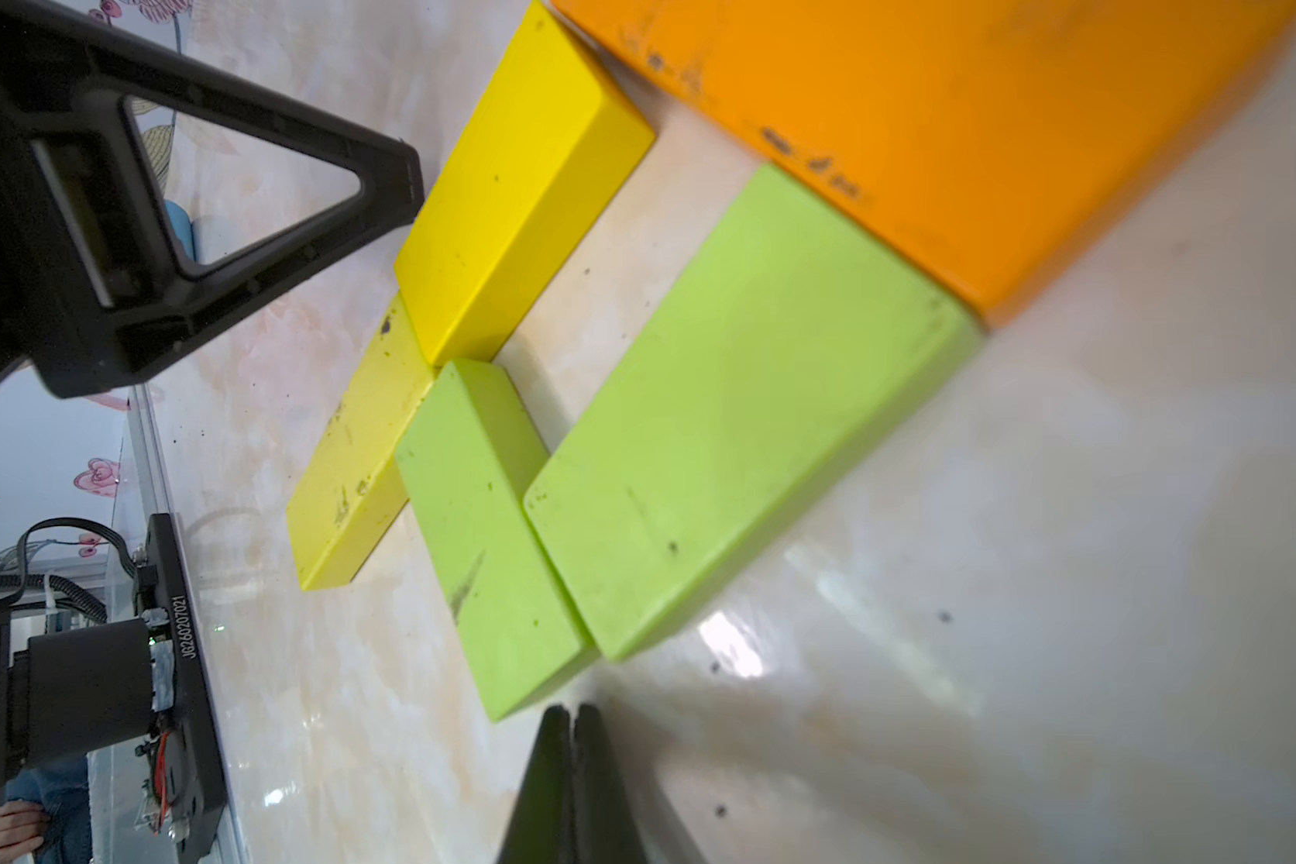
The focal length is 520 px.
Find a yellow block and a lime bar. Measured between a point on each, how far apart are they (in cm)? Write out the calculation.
Yellow block: pixel (552, 143), depth ≈ 8.8 cm
Lime bar: pixel (800, 340), depth ≈ 5.9 cm
Offset in the image plane ≈ 4.7 cm
Depth offset = 8.8 - 5.9 = 2.9 cm
Total distance = sqrt(offset in the image plane^2 + depth offset^2) = sqrt(4.7^2 + 2.9^2) = 5.5 cm
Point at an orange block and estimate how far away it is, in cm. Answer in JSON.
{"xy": [976, 124], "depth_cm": 4.9}
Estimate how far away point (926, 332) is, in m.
0.051
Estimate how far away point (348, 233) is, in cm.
11.9
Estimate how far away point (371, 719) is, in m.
0.155
